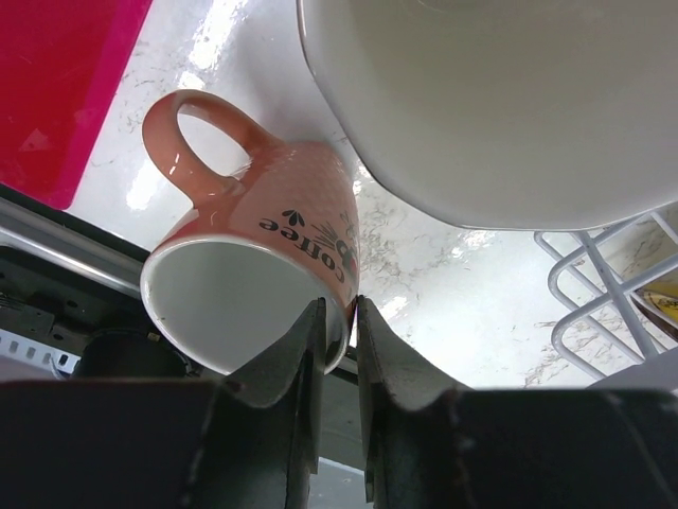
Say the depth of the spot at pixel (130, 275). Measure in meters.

approximately 0.253 meters

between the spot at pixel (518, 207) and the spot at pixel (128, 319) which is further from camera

the spot at pixel (128, 319)

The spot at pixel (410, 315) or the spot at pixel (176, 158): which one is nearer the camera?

the spot at pixel (176, 158)

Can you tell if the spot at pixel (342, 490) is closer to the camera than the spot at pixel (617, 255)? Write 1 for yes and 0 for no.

0

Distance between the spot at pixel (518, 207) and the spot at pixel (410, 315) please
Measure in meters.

approximately 0.193 meters

